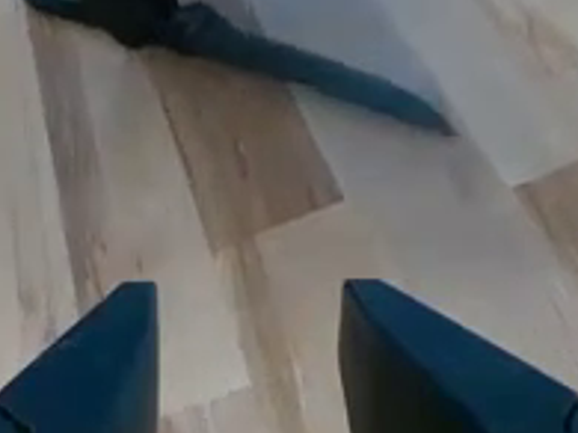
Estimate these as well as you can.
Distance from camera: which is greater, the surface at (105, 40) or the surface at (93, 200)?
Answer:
surface at (105, 40)
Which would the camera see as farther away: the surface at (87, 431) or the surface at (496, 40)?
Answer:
surface at (496, 40)
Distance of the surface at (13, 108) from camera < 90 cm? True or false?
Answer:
True.
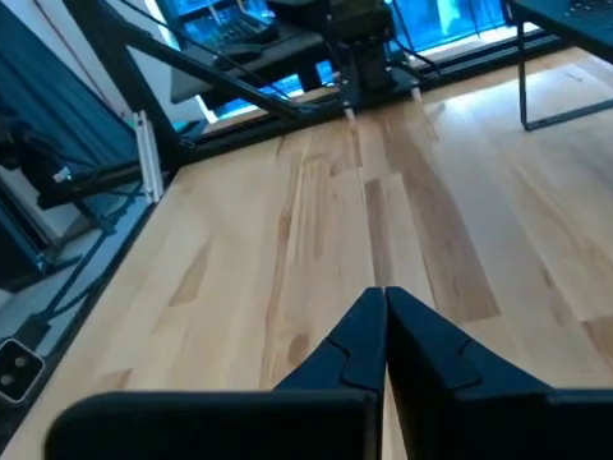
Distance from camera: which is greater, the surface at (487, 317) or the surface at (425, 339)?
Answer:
surface at (487, 317)
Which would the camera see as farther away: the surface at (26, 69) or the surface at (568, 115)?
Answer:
surface at (26, 69)
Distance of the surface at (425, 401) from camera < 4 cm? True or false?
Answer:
False.
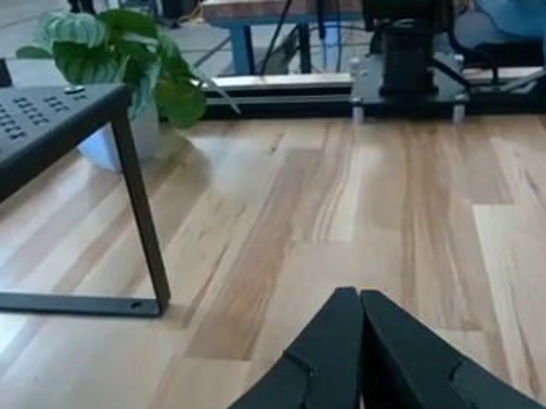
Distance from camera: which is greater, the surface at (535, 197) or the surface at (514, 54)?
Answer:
surface at (514, 54)
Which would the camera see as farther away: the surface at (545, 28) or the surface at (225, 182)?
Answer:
surface at (545, 28)
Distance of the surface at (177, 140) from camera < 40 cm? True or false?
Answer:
False.
